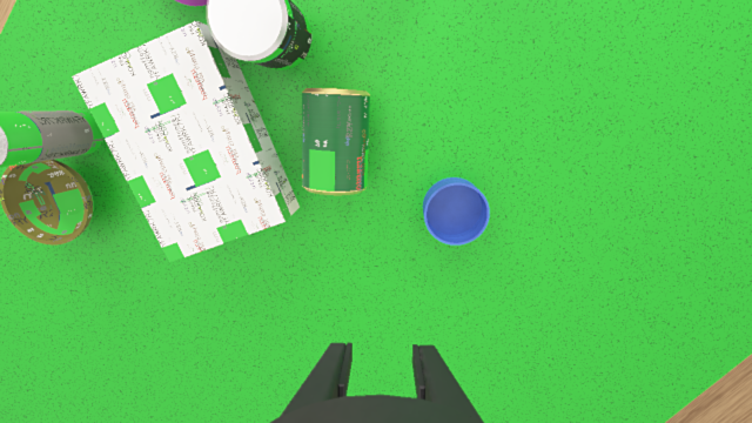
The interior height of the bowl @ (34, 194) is 3.5cm.
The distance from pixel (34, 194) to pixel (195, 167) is 25.3cm.
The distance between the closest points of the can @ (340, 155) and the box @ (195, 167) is 2.7cm.
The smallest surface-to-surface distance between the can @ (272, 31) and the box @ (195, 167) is 2.2cm.
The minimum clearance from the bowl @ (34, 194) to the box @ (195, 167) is 7.6cm.
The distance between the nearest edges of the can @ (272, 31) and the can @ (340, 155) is 3.2cm.
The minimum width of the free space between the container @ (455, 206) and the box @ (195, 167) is 15.6cm.
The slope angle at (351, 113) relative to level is 35°.
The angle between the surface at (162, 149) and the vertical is 90°.
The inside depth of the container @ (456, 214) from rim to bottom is 3.1cm.
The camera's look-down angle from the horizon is 75°.
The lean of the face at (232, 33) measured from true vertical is 90°.
